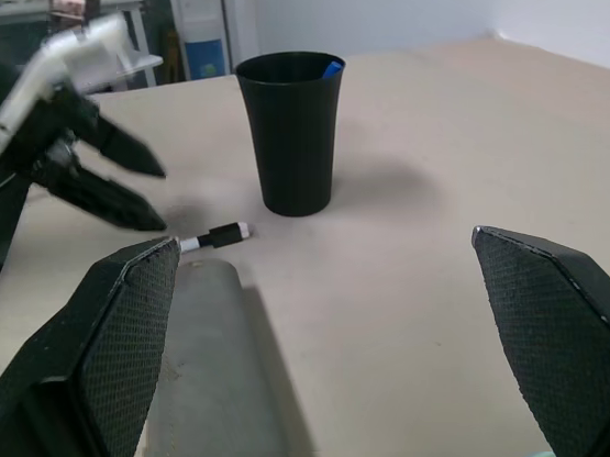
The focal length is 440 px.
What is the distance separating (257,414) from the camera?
0.189 meters

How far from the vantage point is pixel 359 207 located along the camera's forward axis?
371 mm

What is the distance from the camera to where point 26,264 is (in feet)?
1.064

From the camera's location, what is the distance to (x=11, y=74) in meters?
0.262

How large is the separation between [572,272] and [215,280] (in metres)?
0.210

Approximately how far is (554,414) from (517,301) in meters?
0.021

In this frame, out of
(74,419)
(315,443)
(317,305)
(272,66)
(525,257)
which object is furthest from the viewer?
(272,66)

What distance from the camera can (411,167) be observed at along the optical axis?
16.51 inches

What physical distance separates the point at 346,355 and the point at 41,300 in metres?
0.212

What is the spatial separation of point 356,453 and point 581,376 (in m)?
0.160

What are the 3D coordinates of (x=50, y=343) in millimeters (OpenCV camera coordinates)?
(-36, 16, 59)

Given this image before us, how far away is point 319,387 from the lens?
233mm

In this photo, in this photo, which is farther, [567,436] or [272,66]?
[272,66]

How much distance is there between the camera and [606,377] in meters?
0.063

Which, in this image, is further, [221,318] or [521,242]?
[221,318]

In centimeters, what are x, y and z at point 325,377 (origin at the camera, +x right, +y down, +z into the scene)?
(1.1, 8.0, 23.7)

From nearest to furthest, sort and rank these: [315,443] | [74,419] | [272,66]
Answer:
[74,419]
[315,443]
[272,66]

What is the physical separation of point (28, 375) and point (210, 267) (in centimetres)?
21.4

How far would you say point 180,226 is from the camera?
0.356m

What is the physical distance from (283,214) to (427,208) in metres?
0.119

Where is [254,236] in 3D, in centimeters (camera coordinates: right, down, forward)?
(-4.0, 0.6, 34.2)

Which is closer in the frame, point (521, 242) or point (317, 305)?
point (521, 242)

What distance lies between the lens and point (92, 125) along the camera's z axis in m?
0.287
